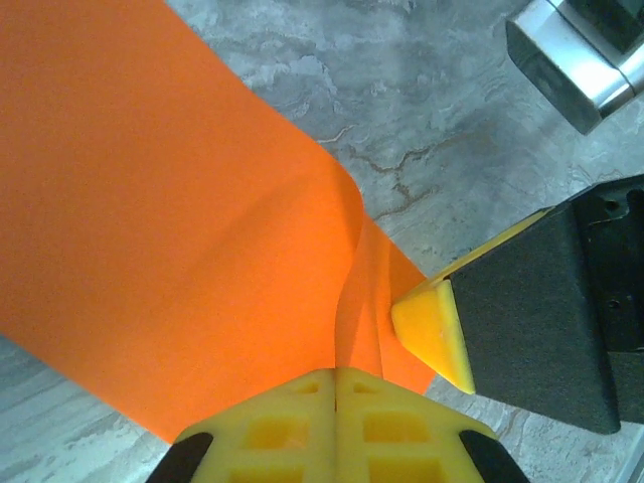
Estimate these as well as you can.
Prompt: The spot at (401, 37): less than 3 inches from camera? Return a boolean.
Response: false

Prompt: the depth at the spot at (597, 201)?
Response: 3.9 inches

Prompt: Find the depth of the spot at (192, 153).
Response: 4.8 inches

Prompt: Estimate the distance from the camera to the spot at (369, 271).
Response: 5.8 inches

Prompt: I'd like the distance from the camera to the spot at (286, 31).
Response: 5.4 inches

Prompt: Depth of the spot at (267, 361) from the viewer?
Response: 5.1 inches

